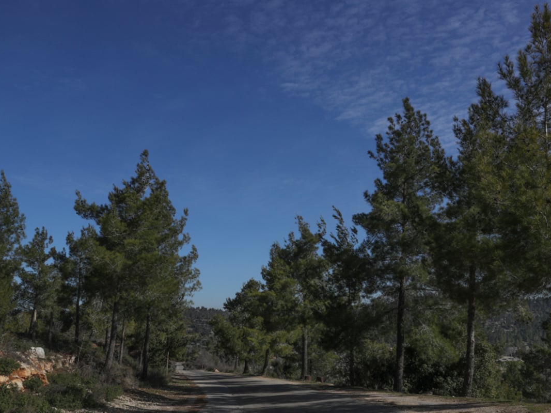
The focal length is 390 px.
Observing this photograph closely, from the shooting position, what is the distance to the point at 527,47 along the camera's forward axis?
13.4m

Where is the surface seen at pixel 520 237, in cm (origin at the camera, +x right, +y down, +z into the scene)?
(745, 95, 1187)

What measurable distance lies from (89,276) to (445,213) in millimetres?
18795

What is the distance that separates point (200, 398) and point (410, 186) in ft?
54.7

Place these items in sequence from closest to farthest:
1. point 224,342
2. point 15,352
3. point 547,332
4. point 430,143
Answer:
point 15,352 < point 430,143 < point 547,332 < point 224,342

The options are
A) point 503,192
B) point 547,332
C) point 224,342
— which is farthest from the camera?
point 224,342

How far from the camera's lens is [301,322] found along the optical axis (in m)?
32.1

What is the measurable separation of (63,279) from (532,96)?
114 ft

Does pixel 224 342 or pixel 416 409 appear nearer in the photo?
pixel 416 409

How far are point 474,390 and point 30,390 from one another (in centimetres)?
2325

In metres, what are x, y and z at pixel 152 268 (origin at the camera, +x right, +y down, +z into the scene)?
(-6.93, 3.48, 21.91)

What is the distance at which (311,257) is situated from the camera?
35.3 metres

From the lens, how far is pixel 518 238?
1191 cm

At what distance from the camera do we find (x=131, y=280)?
21.8m

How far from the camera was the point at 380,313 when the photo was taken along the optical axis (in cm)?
2050

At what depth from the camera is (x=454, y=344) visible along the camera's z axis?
22.4 metres

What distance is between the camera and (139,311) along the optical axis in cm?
2437

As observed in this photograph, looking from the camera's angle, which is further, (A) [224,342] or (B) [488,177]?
(A) [224,342]

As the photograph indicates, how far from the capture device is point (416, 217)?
18963mm

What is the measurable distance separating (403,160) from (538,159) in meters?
8.31

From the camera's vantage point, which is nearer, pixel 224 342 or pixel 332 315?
pixel 332 315

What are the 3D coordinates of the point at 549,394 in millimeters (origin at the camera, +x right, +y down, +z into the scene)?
(25882, 17758, 36963)

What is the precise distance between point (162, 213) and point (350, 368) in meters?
16.2
